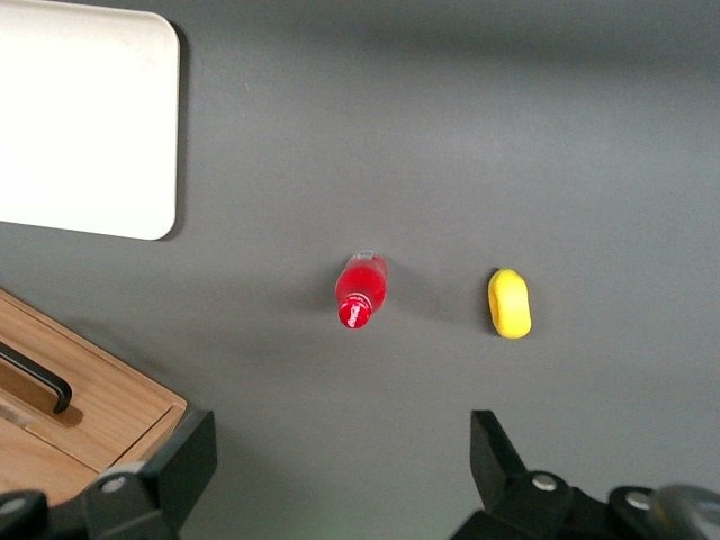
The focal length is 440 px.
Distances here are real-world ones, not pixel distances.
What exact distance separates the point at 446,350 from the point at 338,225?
0.21 m

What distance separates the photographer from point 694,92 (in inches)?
19.36

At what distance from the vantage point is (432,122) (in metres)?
0.51

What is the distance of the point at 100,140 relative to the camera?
533 millimetres

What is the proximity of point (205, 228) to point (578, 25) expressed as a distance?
502 mm

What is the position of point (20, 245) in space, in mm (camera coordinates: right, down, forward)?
(-457, -33, 569)

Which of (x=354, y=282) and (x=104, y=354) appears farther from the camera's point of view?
(x=104, y=354)

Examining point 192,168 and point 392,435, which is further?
point 392,435

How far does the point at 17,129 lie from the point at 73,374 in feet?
1.02

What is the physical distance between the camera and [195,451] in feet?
0.41

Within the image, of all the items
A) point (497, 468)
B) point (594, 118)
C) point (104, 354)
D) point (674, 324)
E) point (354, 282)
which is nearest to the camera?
point (497, 468)

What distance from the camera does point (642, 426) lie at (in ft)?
1.90

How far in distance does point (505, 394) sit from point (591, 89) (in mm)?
390

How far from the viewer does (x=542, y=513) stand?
0.08 m

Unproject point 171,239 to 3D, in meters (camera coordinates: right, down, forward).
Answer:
(-0.249, -0.040, 0.556)

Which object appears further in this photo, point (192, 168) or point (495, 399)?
point (495, 399)

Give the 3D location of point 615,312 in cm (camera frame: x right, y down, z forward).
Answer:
(31.9, 5.3, 54.8)

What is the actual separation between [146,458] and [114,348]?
172mm

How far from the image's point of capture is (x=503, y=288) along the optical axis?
1.668ft

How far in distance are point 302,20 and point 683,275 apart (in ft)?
1.82

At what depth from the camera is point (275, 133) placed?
52.3 centimetres

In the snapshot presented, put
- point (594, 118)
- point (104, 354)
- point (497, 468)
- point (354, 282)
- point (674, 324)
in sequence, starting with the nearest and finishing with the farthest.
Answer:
1. point (497, 468)
2. point (354, 282)
3. point (594, 118)
4. point (674, 324)
5. point (104, 354)

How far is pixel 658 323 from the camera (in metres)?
0.55
